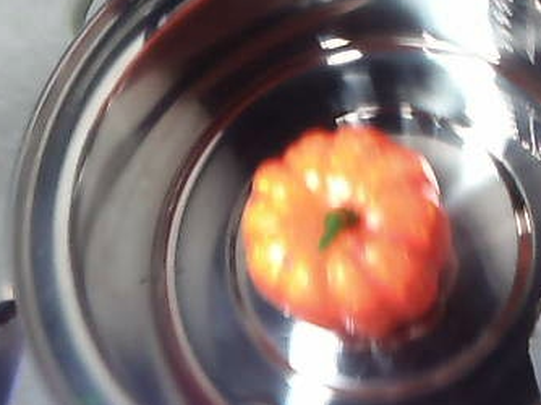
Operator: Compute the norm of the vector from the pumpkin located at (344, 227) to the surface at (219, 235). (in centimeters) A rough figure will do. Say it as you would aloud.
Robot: ten centimetres
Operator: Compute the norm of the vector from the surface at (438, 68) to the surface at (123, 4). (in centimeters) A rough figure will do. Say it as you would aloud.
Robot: fourteen centimetres
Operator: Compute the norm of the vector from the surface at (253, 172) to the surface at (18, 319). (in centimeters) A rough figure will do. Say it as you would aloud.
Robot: twenty-four centimetres
